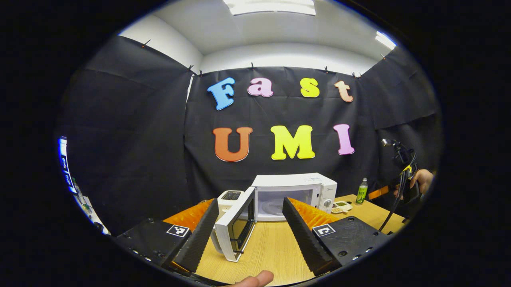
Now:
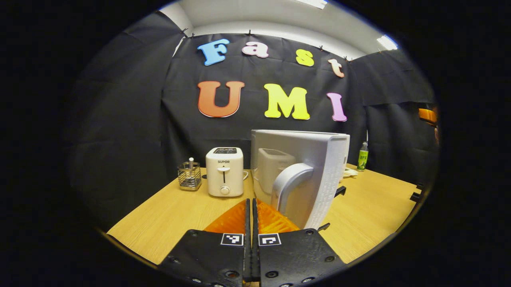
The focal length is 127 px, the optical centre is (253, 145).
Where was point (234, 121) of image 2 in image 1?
[245, 164]
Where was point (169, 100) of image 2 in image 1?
[190, 145]
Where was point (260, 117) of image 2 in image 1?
[268, 160]
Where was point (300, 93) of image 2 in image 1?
[306, 131]
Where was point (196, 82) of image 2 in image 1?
[211, 128]
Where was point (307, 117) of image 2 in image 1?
[312, 155]
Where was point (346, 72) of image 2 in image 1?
[355, 93]
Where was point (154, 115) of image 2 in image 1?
[179, 159]
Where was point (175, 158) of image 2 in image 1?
[199, 193]
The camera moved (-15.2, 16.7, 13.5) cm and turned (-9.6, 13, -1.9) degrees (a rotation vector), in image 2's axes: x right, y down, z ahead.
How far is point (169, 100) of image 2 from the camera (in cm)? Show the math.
In image 1: (190, 145)
Lens distortion: too large to triangulate
Estimated depth ≈ 63.6 cm
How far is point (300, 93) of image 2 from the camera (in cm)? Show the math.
In image 1: (306, 131)
Lens distortion: too large to triangulate
Estimated depth ≈ 84.1 cm
